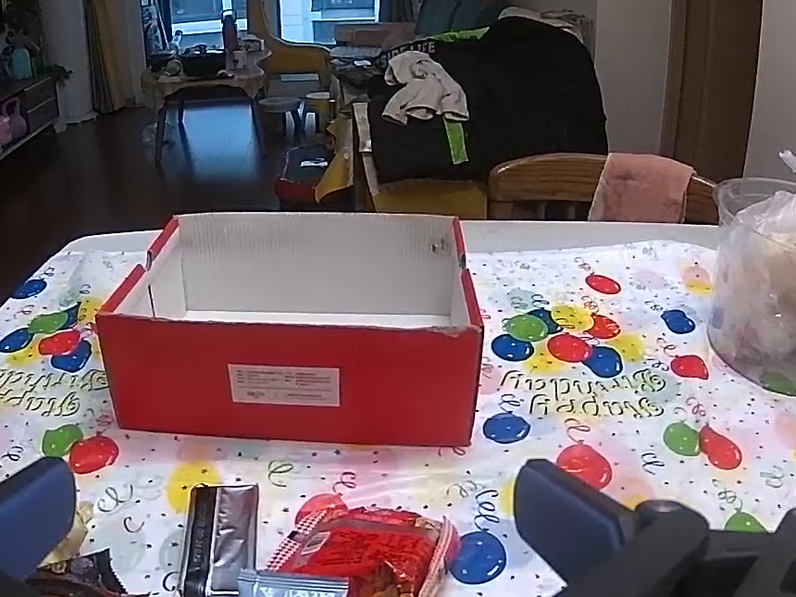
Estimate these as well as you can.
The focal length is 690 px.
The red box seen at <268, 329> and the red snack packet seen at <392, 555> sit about 18.3 cm from each other.
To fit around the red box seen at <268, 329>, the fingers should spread 27.8 cm.
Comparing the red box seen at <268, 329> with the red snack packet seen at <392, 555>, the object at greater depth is the red box.
